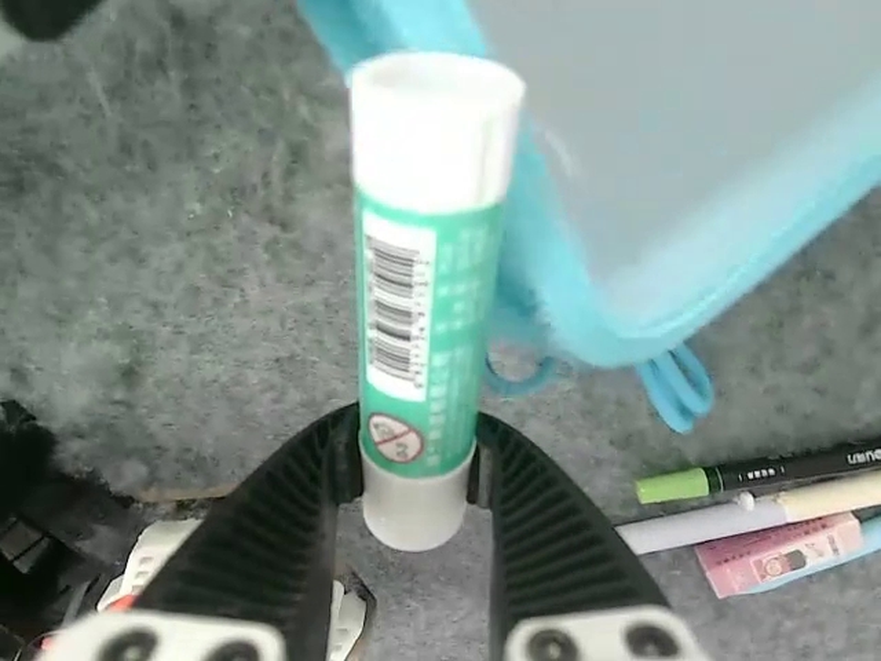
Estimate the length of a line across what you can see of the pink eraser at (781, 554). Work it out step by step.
Physical size ≈ 1.8 cm
Endpoints: (775, 528), (786, 573)
Apparent size = sqrt((786 - 775)^2 + (573 - 528)^2) = 46 px
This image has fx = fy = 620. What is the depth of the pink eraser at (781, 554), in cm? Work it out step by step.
Distance = focal length * physical size / apparent size = 620 * 1.8 / 46 = 24.3 cm
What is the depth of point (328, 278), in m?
0.209
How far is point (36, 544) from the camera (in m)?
0.251
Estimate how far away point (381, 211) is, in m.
0.084
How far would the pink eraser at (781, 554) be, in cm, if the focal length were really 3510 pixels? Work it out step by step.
Distance = focal length * physical size / apparent size = 3510 * 1.8 / 46 = 137.3 cm
